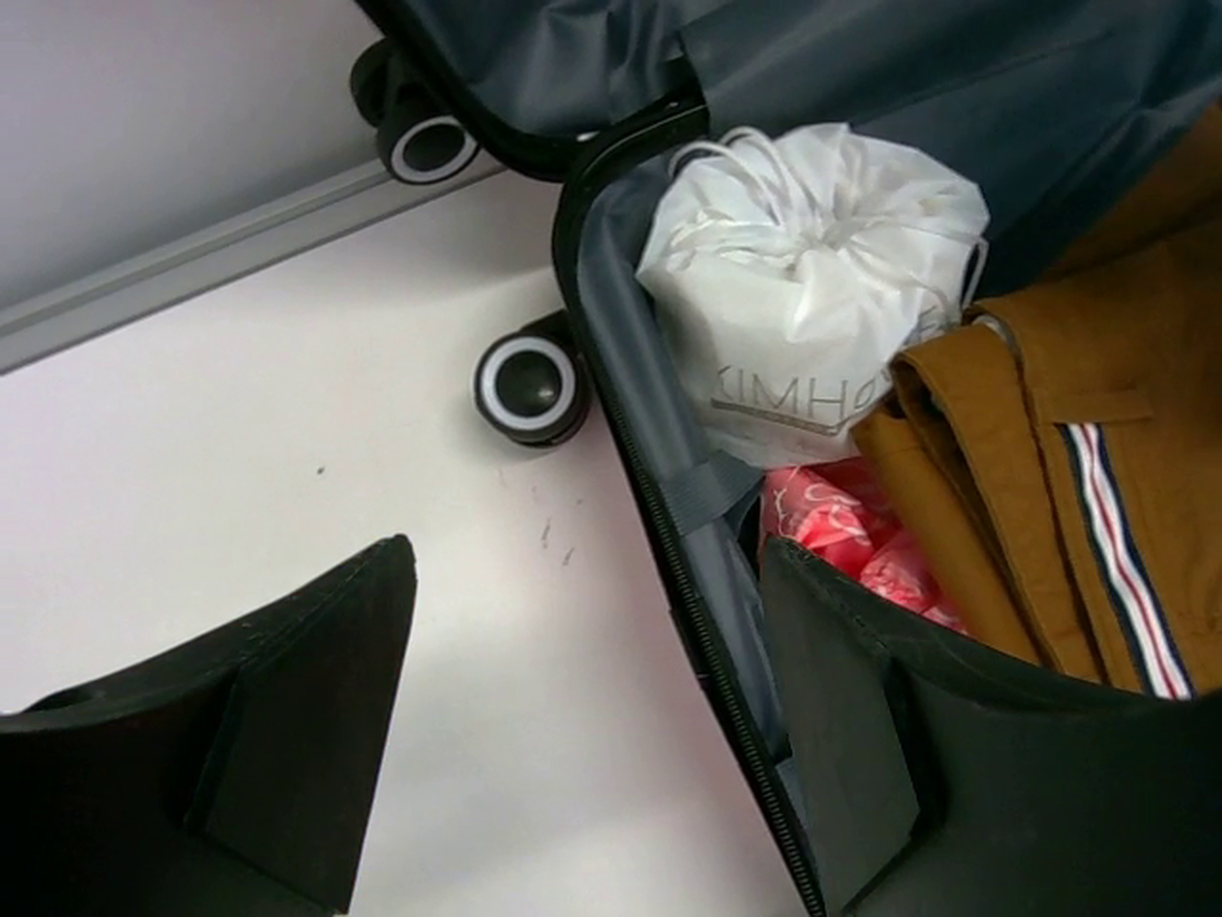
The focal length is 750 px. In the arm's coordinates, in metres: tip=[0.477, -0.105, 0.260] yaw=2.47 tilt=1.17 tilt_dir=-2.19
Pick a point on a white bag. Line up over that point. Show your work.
White bag: at (812, 268)
Where the gripper would land: (658, 636)
Offset right in the picture ≈ 0.068 m
Offset up in the picture ≈ 0.120 m
Picture right, in the arm's axes = (cos(yaw), sin(yaw)) = (cos(2.47), sin(2.47)) = (-0.783, 0.622)
Picture up, in the arm's axes = (-sin(yaw), cos(yaw)) = (-0.622, -0.783)
Move = offset right × picture right + offset up × picture up = 0.068 × (-0.783, 0.622) + 0.120 × (-0.622, -0.783) = (-0.128, -0.052) m
Target = tip + move = (0.477, -0.105) + (-0.128, -0.052) = (0.349, -0.157) m
Length of the move = √((-0.128)² + (-0.052)²) = 0.138 m
Already lined up (within 0.02 m)? 0.138 ≥ 0.02, so no
